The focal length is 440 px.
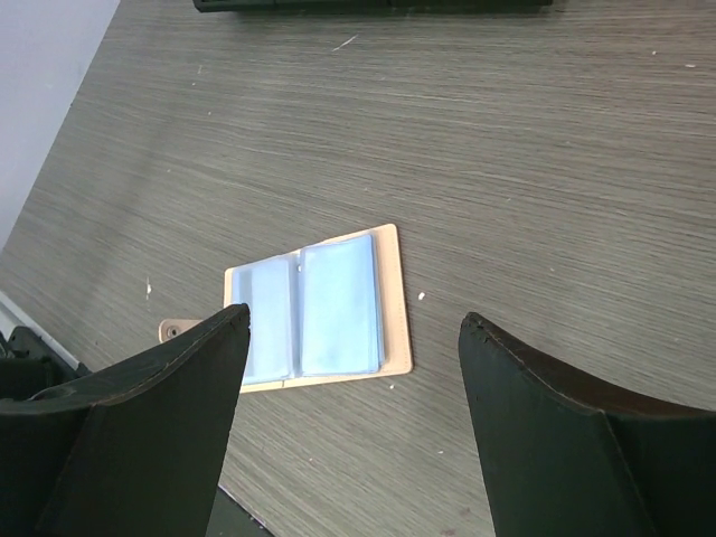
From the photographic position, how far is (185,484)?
0.098 meters

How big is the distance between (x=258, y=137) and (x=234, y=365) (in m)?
0.313

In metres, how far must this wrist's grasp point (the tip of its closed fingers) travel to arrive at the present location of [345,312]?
0.155

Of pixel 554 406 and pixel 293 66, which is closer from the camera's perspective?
pixel 554 406

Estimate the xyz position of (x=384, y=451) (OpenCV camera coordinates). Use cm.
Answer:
(1.6, 11.6, 27.6)

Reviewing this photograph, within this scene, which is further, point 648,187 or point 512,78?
point 512,78

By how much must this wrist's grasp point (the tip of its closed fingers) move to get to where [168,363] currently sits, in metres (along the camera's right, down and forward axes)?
(-0.039, 0.003, -0.055)

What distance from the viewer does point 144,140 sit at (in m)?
0.489

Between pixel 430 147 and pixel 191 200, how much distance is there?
0.791 ft

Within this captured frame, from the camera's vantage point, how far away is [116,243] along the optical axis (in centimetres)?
46.5

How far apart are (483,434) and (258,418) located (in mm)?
243

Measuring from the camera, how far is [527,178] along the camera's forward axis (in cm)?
27.7

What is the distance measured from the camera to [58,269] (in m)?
0.508

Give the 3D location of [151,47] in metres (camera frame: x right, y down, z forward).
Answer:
(-0.256, -0.272, 0.534)

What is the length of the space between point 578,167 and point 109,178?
489 millimetres

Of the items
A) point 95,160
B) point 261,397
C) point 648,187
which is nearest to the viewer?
point 648,187

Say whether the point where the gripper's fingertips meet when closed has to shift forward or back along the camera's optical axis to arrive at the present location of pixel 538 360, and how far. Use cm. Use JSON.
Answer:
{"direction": "back", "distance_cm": 5.1}

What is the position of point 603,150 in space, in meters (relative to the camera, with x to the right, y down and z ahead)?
(0.146, -0.070, 0.259)

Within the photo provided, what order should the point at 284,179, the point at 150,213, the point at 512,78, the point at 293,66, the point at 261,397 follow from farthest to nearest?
the point at 150,213 > the point at 293,66 > the point at 284,179 > the point at 261,397 > the point at 512,78

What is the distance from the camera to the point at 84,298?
469mm

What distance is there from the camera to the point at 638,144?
0.823 ft

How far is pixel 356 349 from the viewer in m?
0.292

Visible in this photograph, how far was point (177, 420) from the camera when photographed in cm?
9.3

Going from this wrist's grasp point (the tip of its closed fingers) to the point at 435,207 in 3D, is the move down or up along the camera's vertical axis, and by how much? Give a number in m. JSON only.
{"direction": "up", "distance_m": 0.060}

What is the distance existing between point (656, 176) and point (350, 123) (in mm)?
217

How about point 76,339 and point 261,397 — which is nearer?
point 261,397

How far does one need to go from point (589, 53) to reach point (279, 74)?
0.867ft
